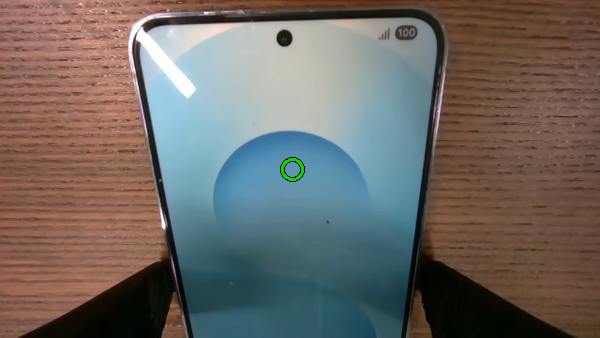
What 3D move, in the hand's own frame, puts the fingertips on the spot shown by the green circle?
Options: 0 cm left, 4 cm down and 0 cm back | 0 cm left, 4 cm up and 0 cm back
0 cm left, 4 cm up and 0 cm back
